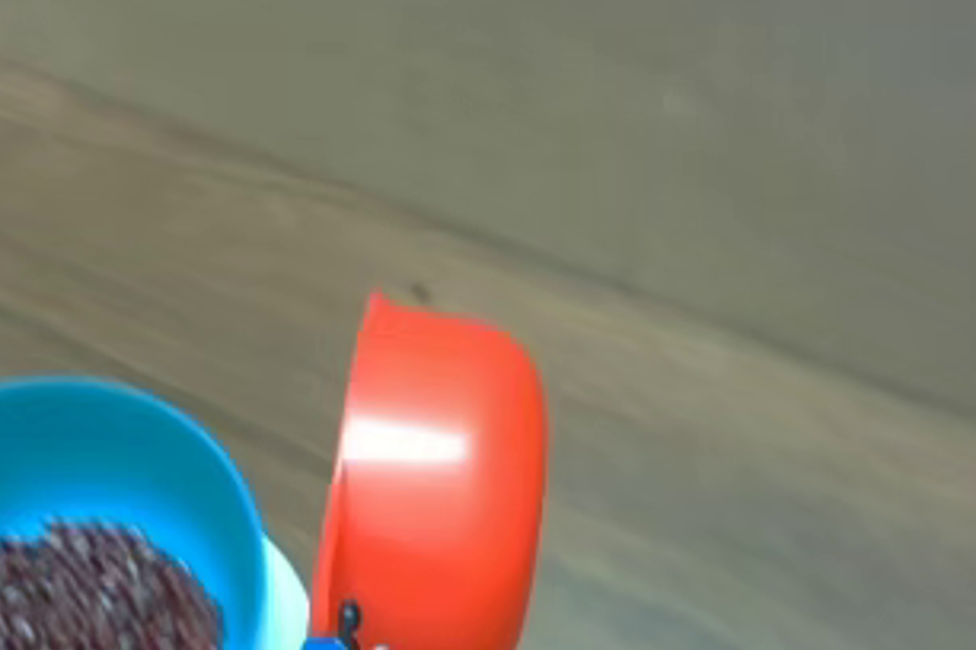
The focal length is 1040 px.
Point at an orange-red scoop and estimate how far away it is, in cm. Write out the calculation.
Position in the image: (432, 527)
Endpoints: (332, 490), (537, 525)
Span in pixels = √((537 − 332)² + (525 − 490)²) = 208 px
Actual span ≈ 2.9 cm
Depth = focal length × actual span / span in pixels = 1040 × 2.9 / 208 = 14.5 cm
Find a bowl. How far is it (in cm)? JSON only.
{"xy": [27, 454], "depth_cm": 37.8}
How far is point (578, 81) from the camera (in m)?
0.445
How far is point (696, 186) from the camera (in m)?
0.449
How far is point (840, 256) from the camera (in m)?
0.432
